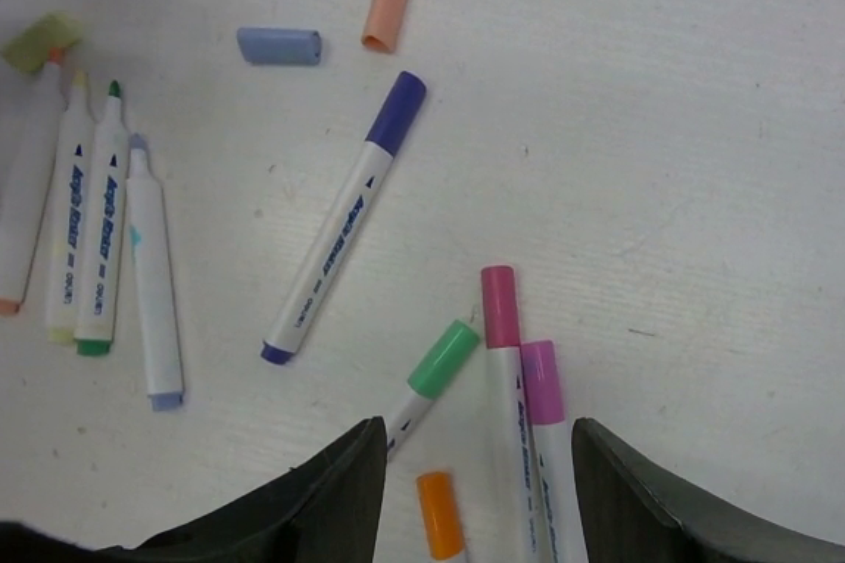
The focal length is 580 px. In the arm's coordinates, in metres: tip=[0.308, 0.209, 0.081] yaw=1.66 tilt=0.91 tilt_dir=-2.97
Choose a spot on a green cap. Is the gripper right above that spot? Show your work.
Green cap: at (443, 360)
Going straight down, the gripper lands at: (499, 392)
Error right in the image ≈ -0.020 m
Error up in the image ≈ 0.012 m
Image right, in the arm's axes = (cos(yaw), sin(yaw)) = (cos(1.66), sin(1.66)) = (-0.089, 0.996)
Image up, in the arm's axes = (-sin(yaw), cos(yaw)) = (-0.996, -0.089)
Move = error right × image right + error up × image up = -0.020 × (-0.089, 0.996) + 0.012 × (-0.996, -0.089) = (-0.010, -0.021) m
Goal = tip + move = (0.308, 0.209) + (-0.010, -0.021) = (0.298, 0.188) m
Distance to move = √((-0.010)² + (-0.021)²) = 0.023 m
Lined up (within 0.02 m)? 0.023 ≥ 0.02, so no
